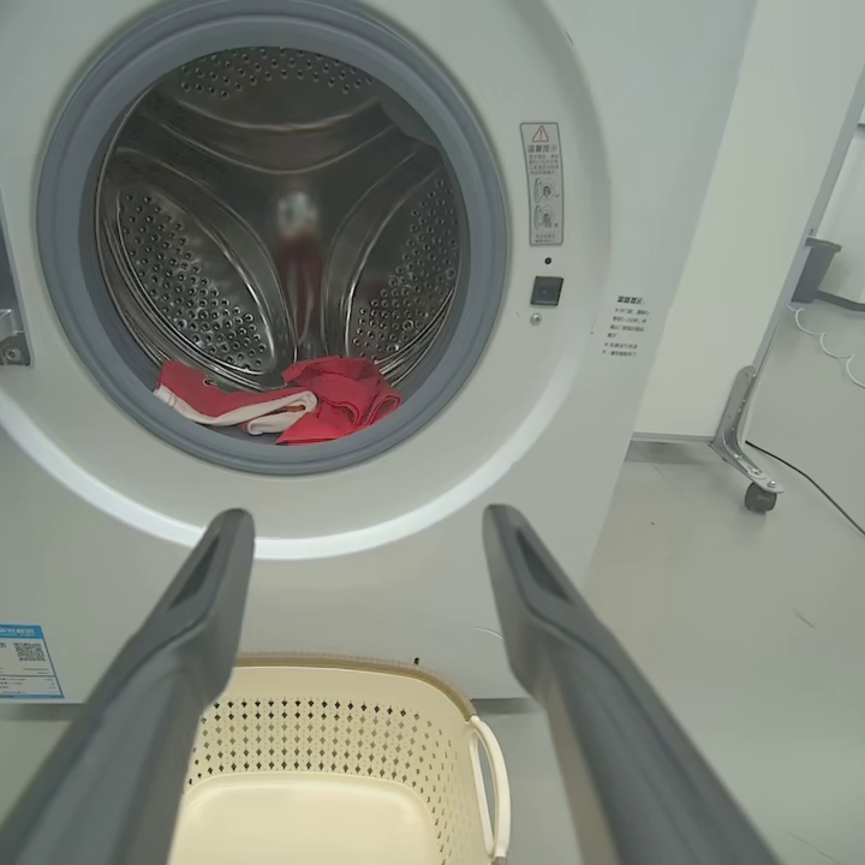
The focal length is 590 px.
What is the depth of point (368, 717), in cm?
52.1
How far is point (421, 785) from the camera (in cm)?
53.3
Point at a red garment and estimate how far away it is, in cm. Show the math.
Pixel: (342, 380)
Edges: (330, 357), (341, 436)
Size in the image = √((341 − 330)² + (436 − 357)²) = 80 px
True size ≈ 6.6 cm
Depth = focal length × true size / size in the image = 590 × 6.6 / 80 = 48.7 cm
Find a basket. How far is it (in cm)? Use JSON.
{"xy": [333, 773], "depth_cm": 53.0}
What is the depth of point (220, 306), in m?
0.74
